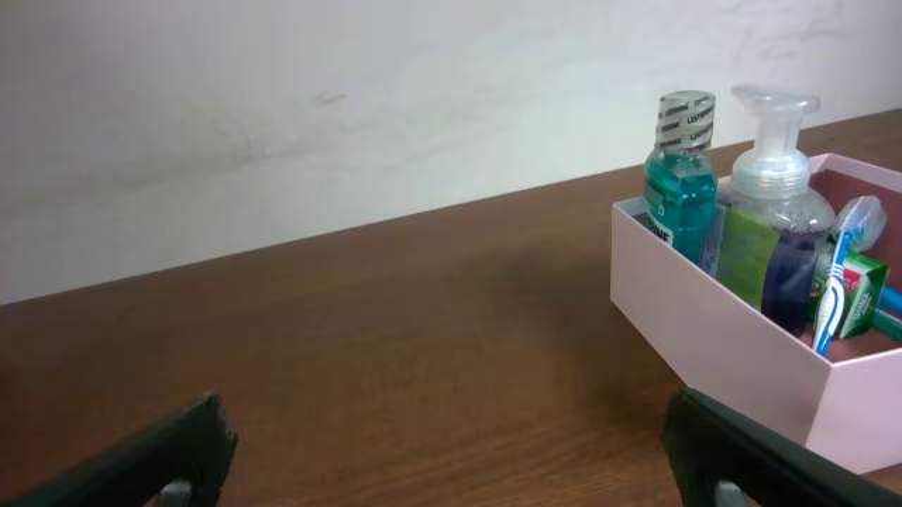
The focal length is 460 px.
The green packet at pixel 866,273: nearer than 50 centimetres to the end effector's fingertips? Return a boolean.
true
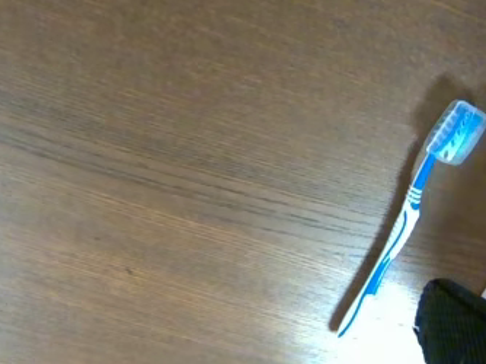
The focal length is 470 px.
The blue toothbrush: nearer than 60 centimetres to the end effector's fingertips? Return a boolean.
true
